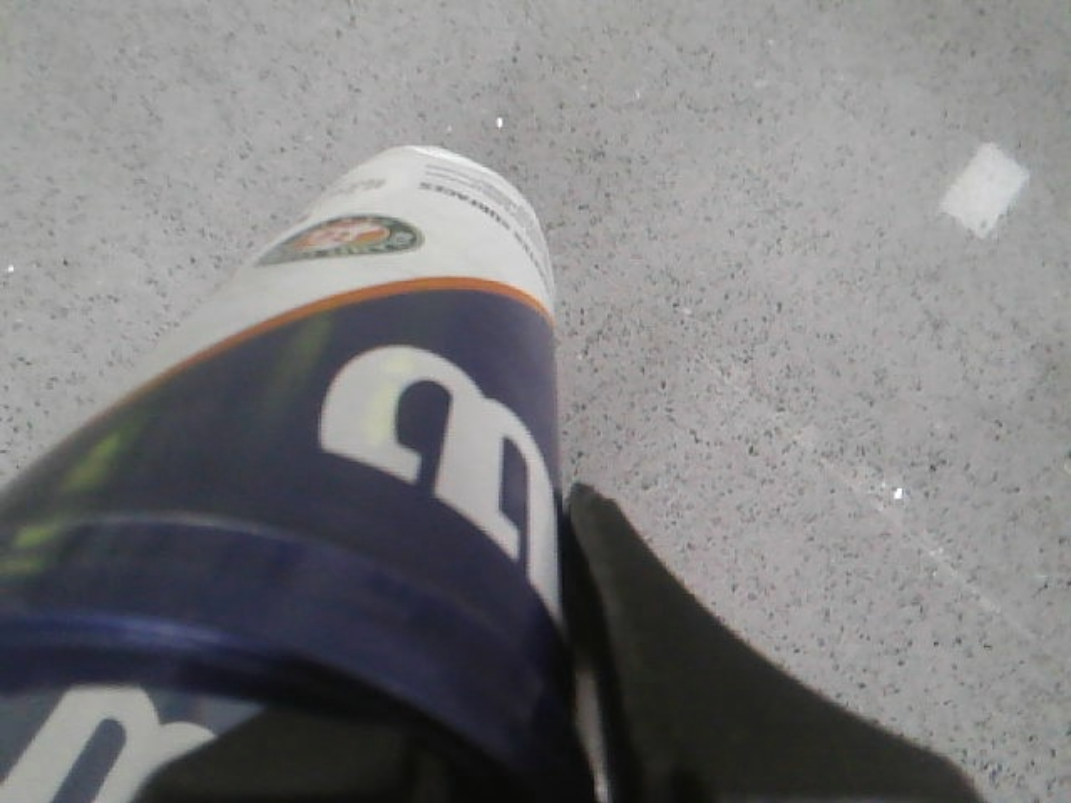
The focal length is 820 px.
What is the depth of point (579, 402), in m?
0.33
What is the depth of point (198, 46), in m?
0.35
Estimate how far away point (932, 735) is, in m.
0.31
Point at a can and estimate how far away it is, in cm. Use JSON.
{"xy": [307, 517], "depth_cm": 8.0}
